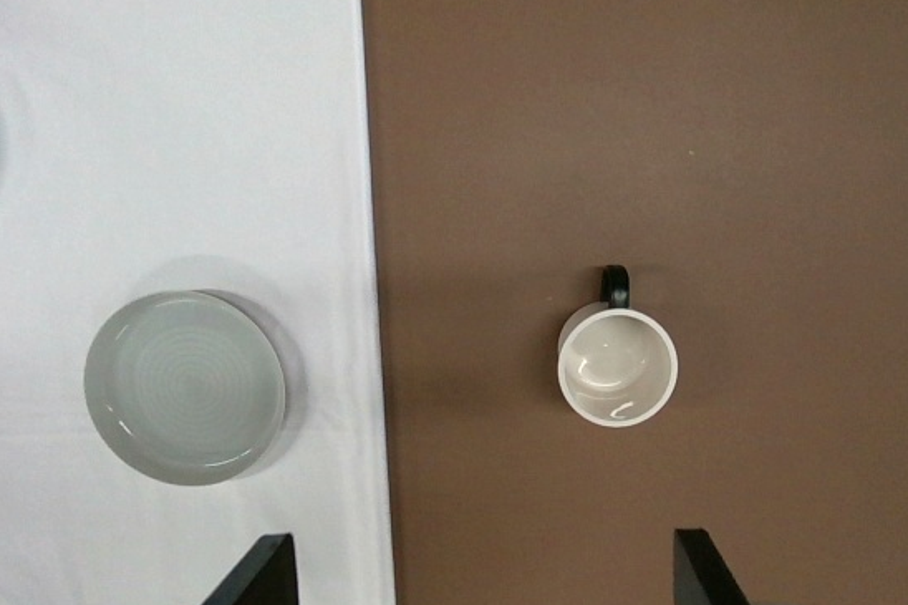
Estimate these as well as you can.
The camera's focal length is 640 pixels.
**How broad is the gray plate?**
18.3 cm.

**The gray plate — depth?**
58.8 cm.

